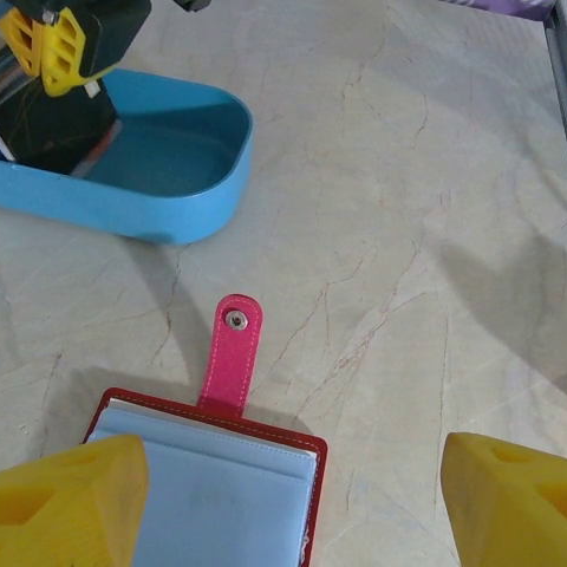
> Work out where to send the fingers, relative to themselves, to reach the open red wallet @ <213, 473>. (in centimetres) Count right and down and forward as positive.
(-3.2, 8.1, 6.9)
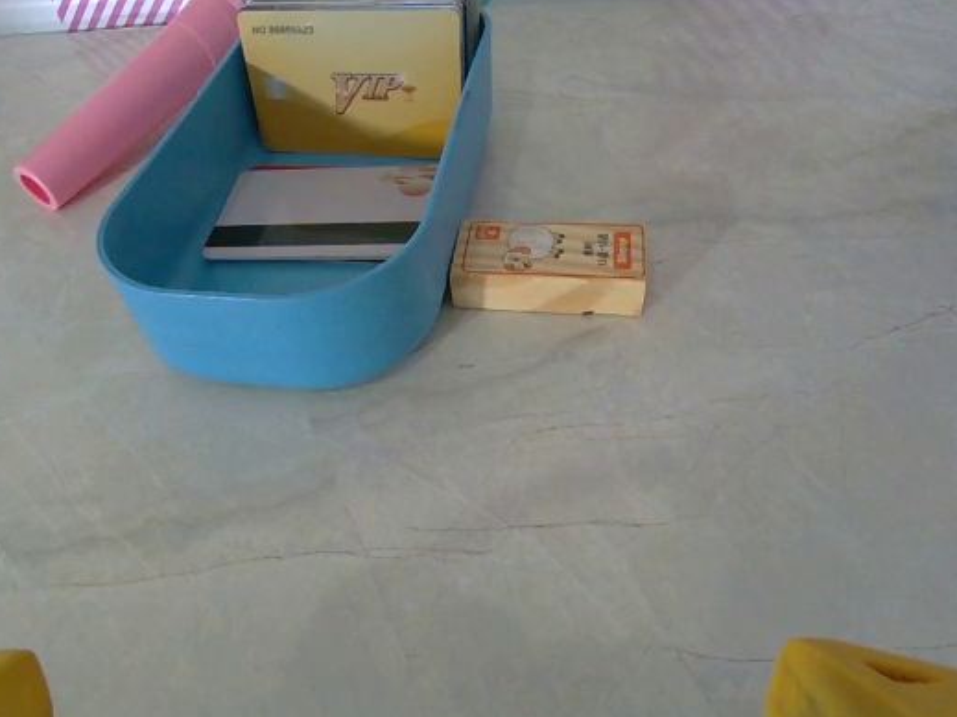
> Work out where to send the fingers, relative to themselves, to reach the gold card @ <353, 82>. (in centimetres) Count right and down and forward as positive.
(-1.9, -6.4, 23.8)
